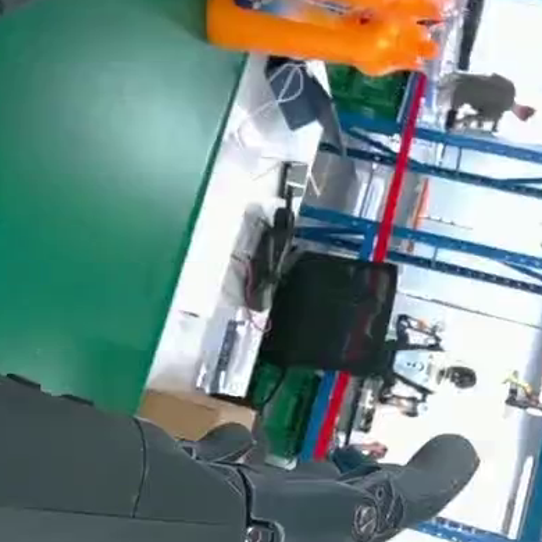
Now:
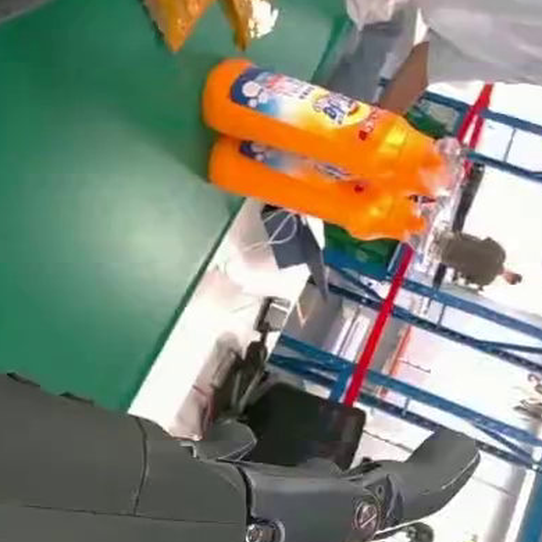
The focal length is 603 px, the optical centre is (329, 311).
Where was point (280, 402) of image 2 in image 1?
[310, 271]
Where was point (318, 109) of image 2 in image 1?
out of view
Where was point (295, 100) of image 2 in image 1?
out of view
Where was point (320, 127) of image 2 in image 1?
out of view
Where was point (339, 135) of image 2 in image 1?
out of view
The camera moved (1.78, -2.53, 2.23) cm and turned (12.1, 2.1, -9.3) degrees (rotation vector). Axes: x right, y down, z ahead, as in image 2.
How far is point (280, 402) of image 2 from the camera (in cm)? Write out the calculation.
In image 1: (310, 271)
Lens distortion: small
With the camera's turn undone = (310, 271) rotated by (-12.1, -2.1, 9.3) degrees = (284, 394)
Parallax in y = 394 - 402 = -8 px, too small to triangulate
Depth ≈ 216.4 cm
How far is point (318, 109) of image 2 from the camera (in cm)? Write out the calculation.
In image 1: out of view, so can't triangulate
Depth ≈ 64.1 cm
